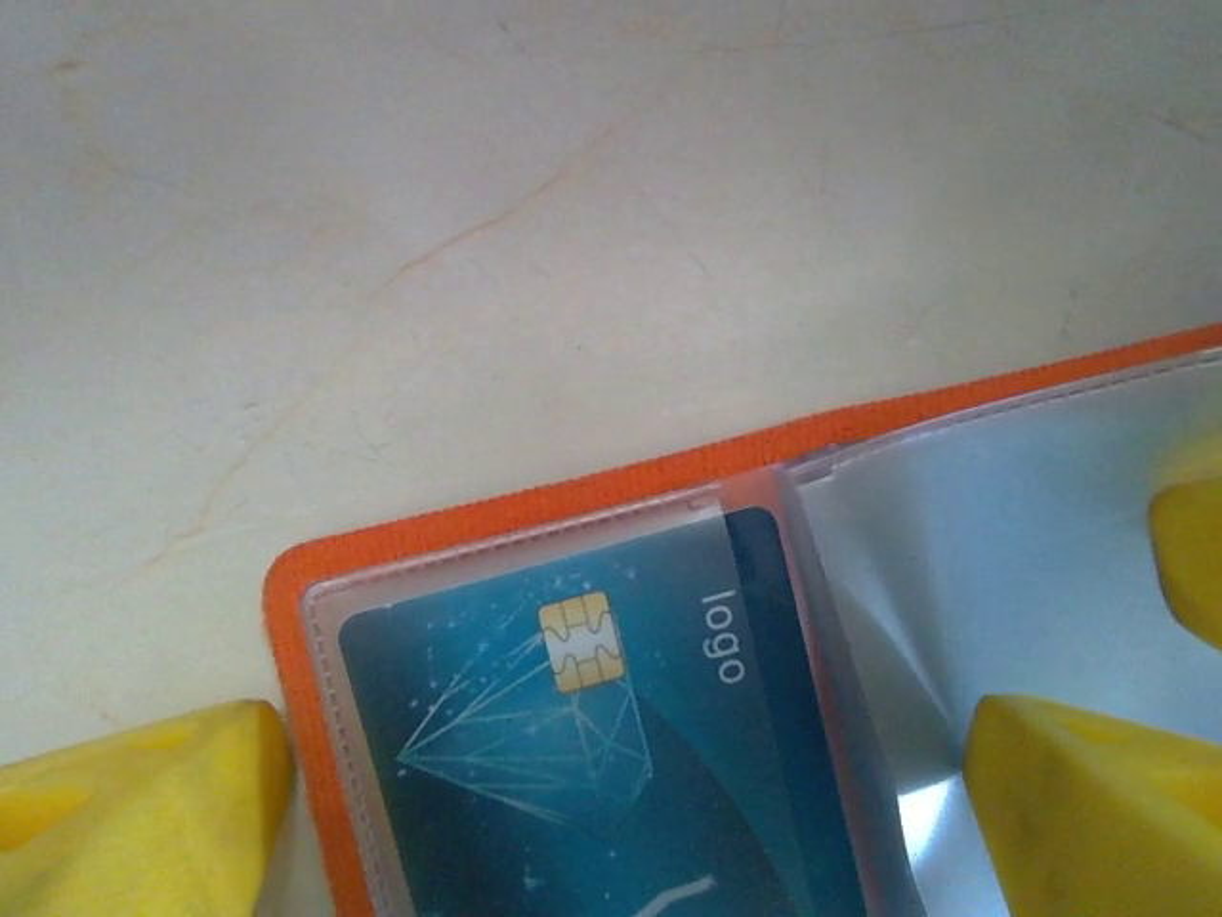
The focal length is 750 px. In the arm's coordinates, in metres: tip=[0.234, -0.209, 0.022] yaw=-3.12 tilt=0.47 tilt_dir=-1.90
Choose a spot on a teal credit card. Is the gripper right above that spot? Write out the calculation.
Teal credit card: pixel (596, 736)
Going straight down, the gripper lands at: (624, 737)
Error right in the image ≈ -0.004 m
Error up in the image ≈ 0.000 m
Image right, in the arm's axes = (cos(yaw), sin(yaw)) = (cos(-3.12), sin(-3.12)) = (-1.000, -0.022)
Image up, in the arm's axes = (-sin(yaw), cos(yaw)) = (0.022, -1.000)
Move = error right × image right + error up × image up = -0.004 × (-1.000, -0.022) + 0.000 × (0.022, -1.000) = (0.004, 0.000) m
Goal = tip + move = (0.234, -0.209) + (0.004, 0.000) = (0.238, -0.209) m
Distance to move = √(0.004² + 0.000²) = 0.004 m
Lined up (within 0.02 m)? 0.004 < 0.02, so yes
